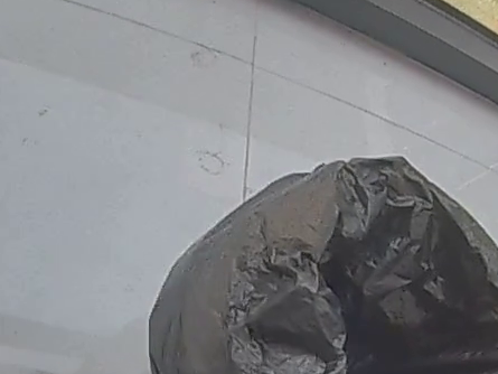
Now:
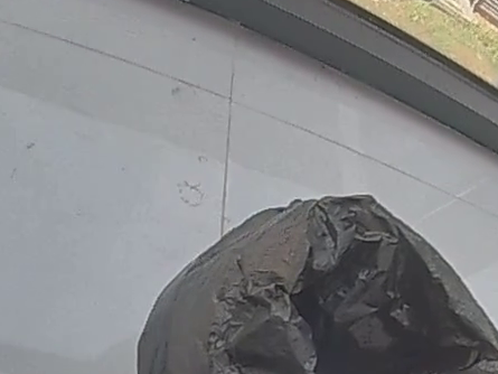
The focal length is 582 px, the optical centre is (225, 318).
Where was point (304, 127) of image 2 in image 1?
[331, 94]
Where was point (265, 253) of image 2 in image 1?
[290, 218]
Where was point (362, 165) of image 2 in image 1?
[390, 133]
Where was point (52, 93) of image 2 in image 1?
[66, 59]
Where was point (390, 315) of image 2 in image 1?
[423, 288]
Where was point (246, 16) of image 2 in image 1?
out of view
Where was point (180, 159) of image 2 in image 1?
[201, 127]
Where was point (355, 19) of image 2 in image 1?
out of view
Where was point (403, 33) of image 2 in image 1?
out of view
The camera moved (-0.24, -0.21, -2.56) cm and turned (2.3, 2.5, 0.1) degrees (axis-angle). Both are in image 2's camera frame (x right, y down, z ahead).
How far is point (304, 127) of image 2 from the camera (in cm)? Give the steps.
Same point in image 1: (331, 94)
Lens distortion: too large to triangulate
Estimated depth ~ 72.1 cm
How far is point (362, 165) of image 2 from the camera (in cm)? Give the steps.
Same point in image 1: (390, 133)
Lens distortion: too large to triangulate
Estimated depth ~ 75.3 cm
